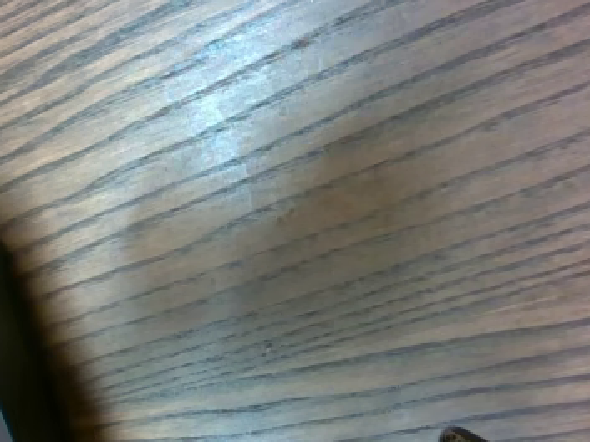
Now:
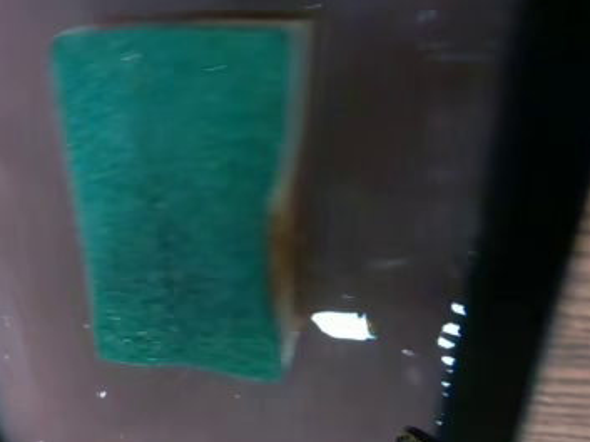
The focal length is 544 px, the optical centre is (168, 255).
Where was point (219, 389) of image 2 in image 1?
out of view
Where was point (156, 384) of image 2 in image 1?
out of view
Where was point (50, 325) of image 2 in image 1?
out of view
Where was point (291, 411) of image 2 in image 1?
out of view
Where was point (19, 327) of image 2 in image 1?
out of view
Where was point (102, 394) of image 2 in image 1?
out of view
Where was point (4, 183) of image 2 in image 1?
out of view
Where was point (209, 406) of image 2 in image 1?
out of view
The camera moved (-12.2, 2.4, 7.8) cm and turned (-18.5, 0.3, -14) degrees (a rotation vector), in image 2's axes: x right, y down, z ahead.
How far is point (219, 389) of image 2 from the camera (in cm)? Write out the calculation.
Same point in image 1: out of view, so can't triangulate
Depth by eye ≈ 19.3 cm
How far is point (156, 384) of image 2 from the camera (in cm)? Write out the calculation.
Same point in image 1: out of view, so can't triangulate
Depth by eye ≈ 20.2 cm
